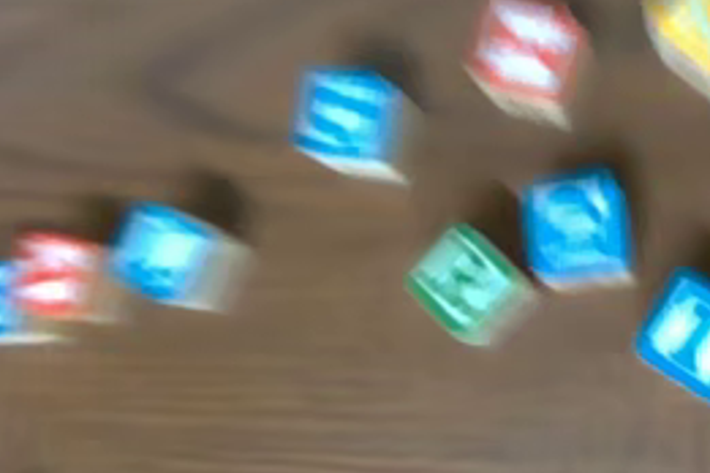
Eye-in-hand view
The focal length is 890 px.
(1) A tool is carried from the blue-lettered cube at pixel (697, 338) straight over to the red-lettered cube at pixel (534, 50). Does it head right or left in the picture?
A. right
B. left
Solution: B.
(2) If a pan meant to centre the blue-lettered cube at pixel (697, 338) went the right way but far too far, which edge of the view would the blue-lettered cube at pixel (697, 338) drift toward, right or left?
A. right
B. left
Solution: B.
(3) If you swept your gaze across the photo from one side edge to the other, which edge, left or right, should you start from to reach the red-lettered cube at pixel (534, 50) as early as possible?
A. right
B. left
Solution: A.
